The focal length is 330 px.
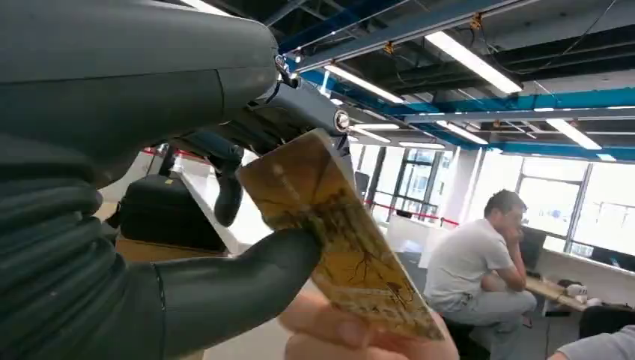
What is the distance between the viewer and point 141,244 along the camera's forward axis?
0.66 m

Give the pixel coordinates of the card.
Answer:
[337,240]

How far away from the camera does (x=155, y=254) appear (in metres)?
0.65

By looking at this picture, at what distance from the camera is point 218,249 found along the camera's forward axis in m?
0.70
